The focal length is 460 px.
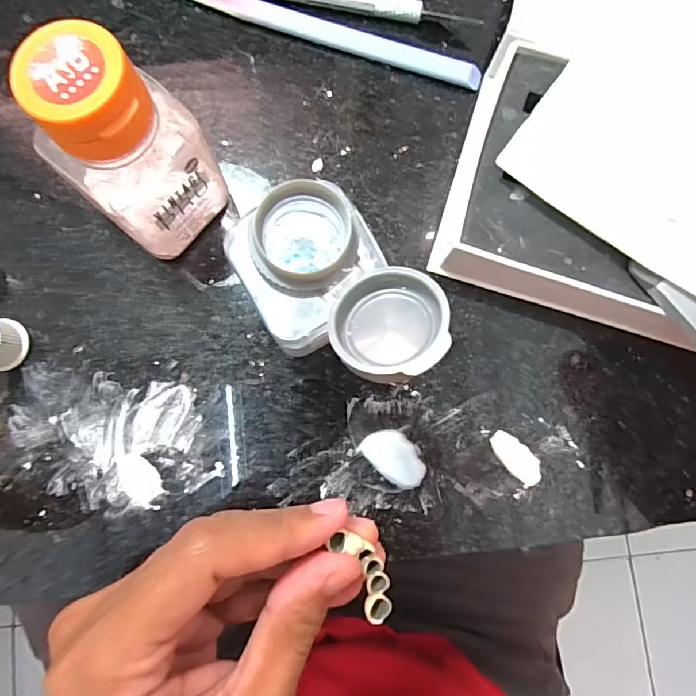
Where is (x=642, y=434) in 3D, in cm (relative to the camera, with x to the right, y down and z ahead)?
(11.4, 3.4, 18.1)

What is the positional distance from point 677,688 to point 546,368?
1357 mm

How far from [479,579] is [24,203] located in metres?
0.430

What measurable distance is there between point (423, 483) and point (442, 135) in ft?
0.467

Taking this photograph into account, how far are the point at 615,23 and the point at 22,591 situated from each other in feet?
1.009

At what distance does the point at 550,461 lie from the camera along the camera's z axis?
0.179 m

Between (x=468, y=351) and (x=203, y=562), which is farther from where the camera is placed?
(x=468, y=351)

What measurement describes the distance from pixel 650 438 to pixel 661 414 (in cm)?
1.1

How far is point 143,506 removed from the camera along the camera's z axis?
16.8cm

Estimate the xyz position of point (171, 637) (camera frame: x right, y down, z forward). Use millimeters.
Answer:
(-47, 78, 120)

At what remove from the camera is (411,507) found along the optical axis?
0.571 feet

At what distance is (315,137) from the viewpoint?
191 millimetres

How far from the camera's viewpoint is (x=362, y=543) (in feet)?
0.478

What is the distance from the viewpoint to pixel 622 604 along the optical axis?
0.901 m

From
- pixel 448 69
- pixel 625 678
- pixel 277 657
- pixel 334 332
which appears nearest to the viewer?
pixel 334 332

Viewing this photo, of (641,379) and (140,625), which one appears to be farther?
(641,379)

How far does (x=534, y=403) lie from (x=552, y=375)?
1.3 centimetres

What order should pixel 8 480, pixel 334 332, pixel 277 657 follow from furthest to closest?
1. pixel 8 480
2. pixel 277 657
3. pixel 334 332

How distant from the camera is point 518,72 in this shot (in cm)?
17.6

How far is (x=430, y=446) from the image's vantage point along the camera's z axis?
6.99 inches

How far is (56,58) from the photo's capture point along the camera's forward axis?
113 millimetres

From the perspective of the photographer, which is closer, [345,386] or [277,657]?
[277,657]

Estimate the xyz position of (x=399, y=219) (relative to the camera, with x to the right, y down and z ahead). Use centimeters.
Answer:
(2.1, -5.2, 18.9)
